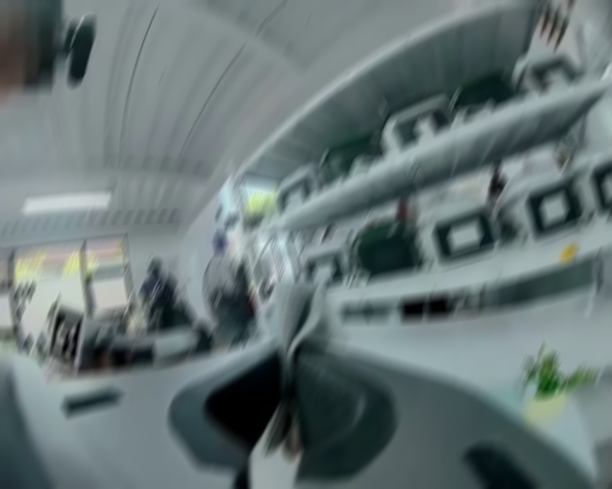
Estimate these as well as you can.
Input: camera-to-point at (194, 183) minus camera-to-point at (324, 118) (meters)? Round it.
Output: 1.6 m
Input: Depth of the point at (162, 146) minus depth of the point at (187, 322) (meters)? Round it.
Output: 0.8 m
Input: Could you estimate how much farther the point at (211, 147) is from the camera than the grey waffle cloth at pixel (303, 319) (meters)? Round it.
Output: 2.0 m
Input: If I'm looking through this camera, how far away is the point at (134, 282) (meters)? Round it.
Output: 2.5 m
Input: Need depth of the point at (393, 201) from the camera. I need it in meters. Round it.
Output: 1.1 m
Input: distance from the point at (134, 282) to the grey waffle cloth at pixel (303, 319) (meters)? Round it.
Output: 4.0 m
